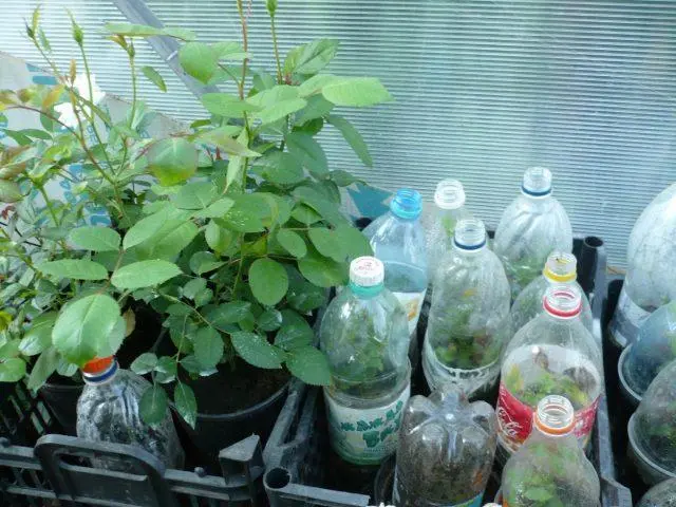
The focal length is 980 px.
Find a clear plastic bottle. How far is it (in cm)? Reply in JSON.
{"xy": [364, 364], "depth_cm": 110.1}
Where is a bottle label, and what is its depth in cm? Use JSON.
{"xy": [523, 420], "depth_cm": 104.5}
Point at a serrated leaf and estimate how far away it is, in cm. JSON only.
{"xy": [74, 269], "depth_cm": 90.4}
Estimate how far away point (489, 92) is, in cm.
127.0
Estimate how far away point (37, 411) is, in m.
1.24
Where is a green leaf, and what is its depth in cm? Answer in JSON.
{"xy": [86, 327], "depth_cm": 83.7}
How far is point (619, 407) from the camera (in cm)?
120.4
